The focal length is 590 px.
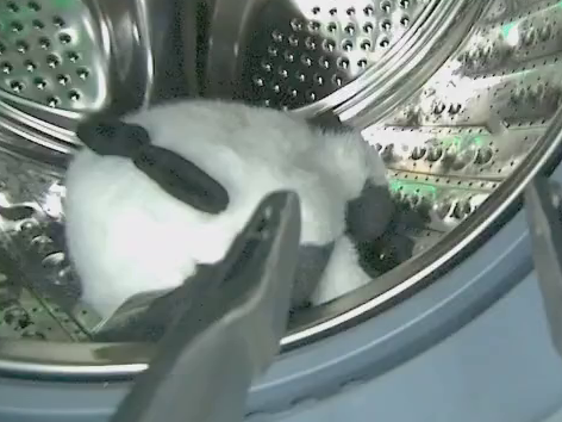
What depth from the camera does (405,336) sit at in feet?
0.830

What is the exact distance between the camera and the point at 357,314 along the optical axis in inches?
10.78

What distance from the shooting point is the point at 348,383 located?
0.821 feet

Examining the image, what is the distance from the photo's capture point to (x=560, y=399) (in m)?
0.188

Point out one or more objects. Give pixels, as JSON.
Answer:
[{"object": "plush laundry", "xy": [188, 204]}]

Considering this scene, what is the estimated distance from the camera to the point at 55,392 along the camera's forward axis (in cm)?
23.6

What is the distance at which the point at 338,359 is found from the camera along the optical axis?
26.0 cm
